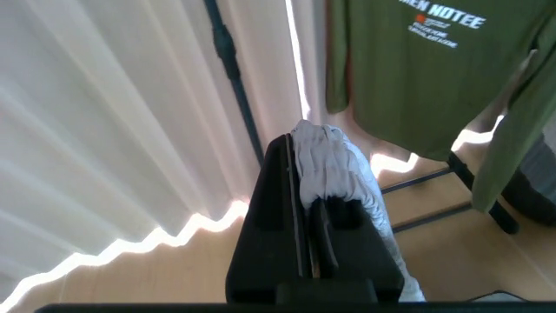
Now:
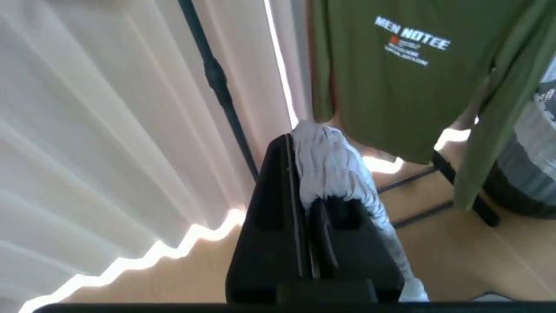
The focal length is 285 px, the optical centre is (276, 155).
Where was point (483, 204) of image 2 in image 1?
[501, 210]
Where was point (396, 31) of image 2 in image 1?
[423, 8]
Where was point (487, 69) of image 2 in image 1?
[527, 51]
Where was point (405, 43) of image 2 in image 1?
[432, 21]
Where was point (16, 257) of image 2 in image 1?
[14, 232]
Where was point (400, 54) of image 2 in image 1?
[426, 35]
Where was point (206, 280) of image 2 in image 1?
[204, 270]
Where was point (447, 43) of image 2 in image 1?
[482, 20]
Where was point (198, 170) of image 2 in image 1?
[202, 154]
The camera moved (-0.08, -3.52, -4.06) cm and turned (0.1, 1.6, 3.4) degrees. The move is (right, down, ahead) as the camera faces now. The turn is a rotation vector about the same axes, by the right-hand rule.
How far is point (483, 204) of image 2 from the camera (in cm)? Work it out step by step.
Same point in image 1: (501, 210)
Lens distortion: small
With the camera's turn undone = (501, 210) rotated by (-0.1, -1.6, -3.4) degrees = (491, 196)
Disparity in x = 491 - 483 = 8 px, too small to triangulate
Estimated depth ≈ 102.8 cm
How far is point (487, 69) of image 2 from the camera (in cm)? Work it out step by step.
Same point in image 1: (527, 51)
Lens distortion: small
With the camera's turn undone = (527, 51) rotated by (-0.1, -1.6, -3.4) degrees = (507, 40)
Disparity in y = 40 - 69 = -29 px
Pixels from centre = 40 - 155 = -115 px
Depth = (focal length × move down - pixels from centre × move ahead) / disparity = (285 × (-3.52) - (-115) × (-4.06)) / (-29) = (-1003.2 - 466.9) / (-29) = -1470.1 / (-29) = 50.7 cm
